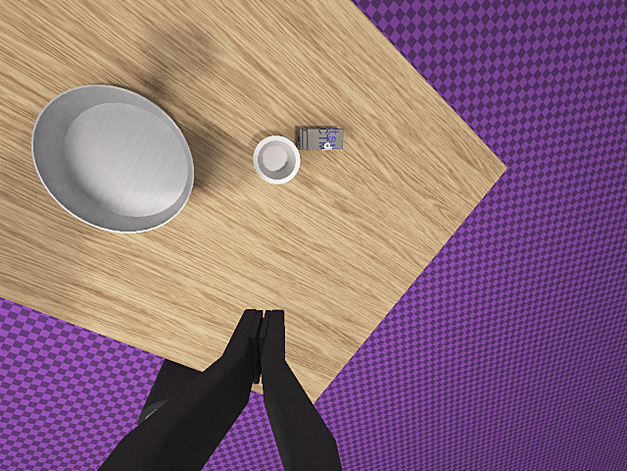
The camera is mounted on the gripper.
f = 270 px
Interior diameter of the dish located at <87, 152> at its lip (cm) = 14
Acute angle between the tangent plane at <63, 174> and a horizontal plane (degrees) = 55
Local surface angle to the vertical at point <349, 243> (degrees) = 90
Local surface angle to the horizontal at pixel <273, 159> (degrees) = 0
